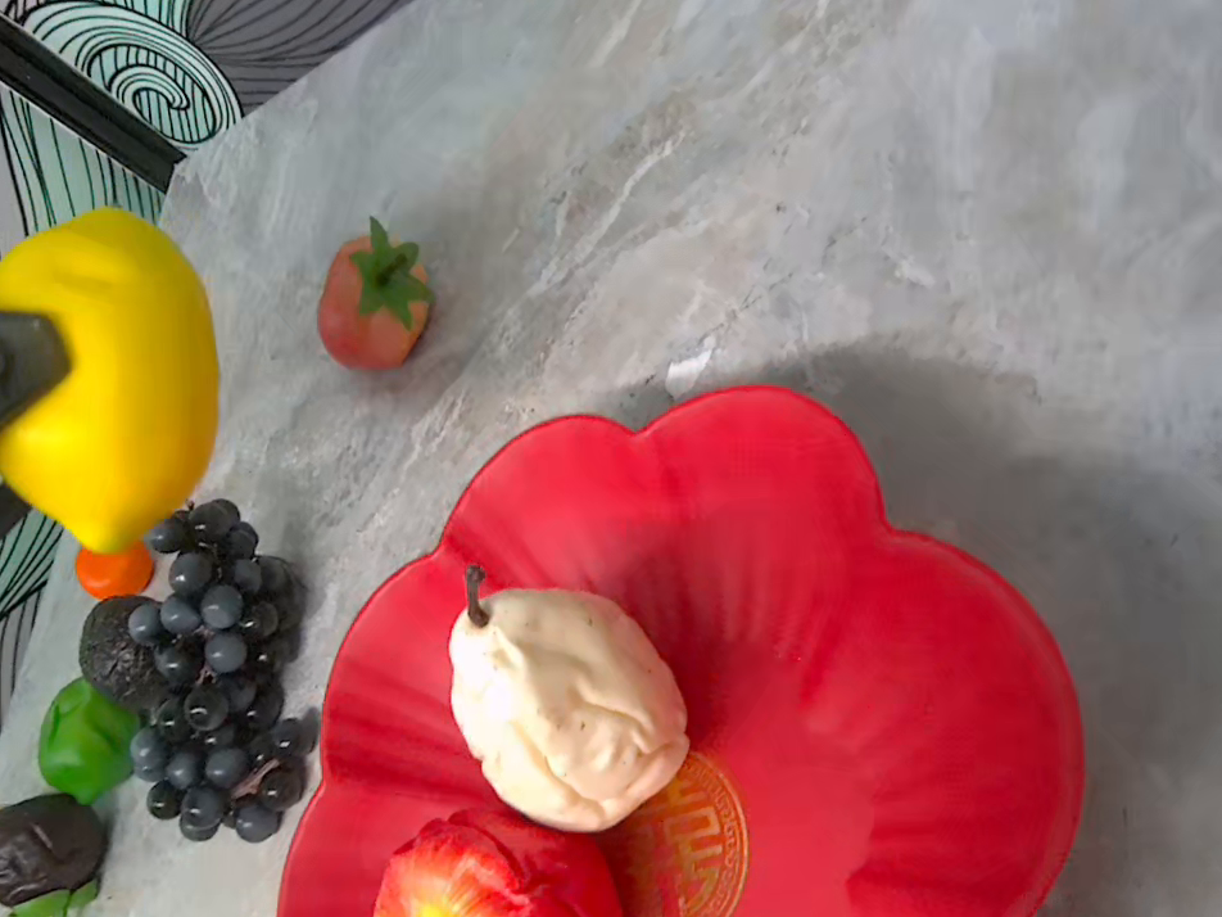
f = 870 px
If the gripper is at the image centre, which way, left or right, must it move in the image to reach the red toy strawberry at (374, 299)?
left

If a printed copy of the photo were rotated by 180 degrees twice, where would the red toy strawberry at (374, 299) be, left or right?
left

